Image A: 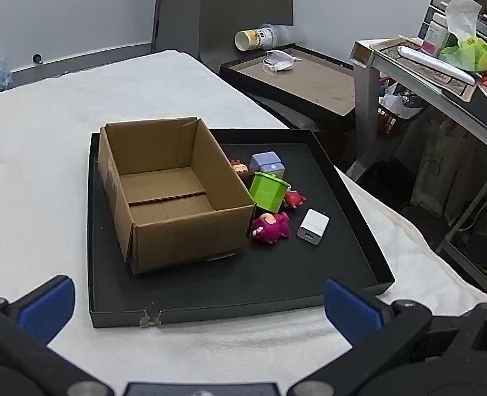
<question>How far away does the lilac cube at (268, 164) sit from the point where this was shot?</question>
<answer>Estimated at 59.3 cm.</answer>
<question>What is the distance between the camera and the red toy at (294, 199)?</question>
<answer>It's about 57.6 cm away.</answer>
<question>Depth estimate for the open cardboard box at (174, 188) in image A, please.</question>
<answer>Maybe 55.2 cm.</answer>
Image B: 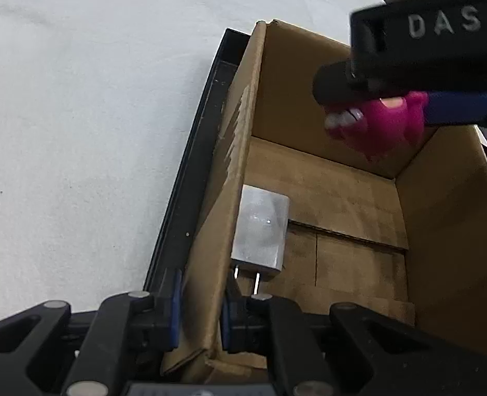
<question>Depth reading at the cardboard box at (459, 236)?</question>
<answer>20.4 cm, roughly.</answer>
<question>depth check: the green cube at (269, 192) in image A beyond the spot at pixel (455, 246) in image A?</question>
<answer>no</answer>
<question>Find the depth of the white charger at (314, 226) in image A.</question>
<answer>I'd say 55.1 cm.</answer>
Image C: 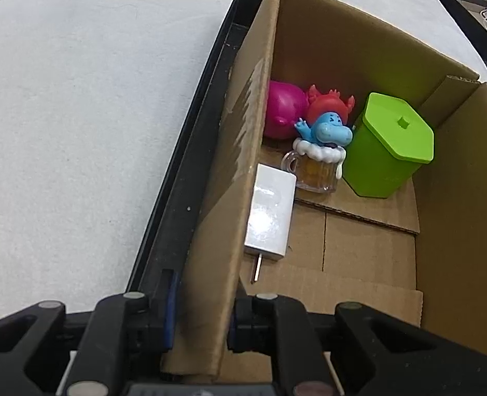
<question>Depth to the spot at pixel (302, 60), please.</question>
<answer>Estimated at 21.7 cm.</answer>
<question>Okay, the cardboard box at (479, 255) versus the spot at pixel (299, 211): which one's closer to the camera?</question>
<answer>the cardboard box at (479, 255)</answer>
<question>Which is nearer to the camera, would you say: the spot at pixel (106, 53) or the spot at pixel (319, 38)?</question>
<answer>The spot at pixel (319, 38) is nearer.</answer>
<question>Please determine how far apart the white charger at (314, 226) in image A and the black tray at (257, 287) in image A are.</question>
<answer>~13.1 cm</answer>
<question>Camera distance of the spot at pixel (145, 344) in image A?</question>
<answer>I'd estimate 38.8 cm.</answer>
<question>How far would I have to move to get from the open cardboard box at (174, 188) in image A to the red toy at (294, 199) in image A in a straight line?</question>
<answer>Close to 17.8 cm.</answer>
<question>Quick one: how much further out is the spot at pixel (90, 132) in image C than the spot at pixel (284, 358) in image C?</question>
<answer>The spot at pixel (90, 132) in image C sits 14.2 cm further back.</answer>
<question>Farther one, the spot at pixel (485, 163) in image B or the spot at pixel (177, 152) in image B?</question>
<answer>Probably the spot at pixel (177, 152) in image B.</answer>
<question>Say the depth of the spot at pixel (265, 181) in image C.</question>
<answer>I'd estimate 19.3 cm.</answer>
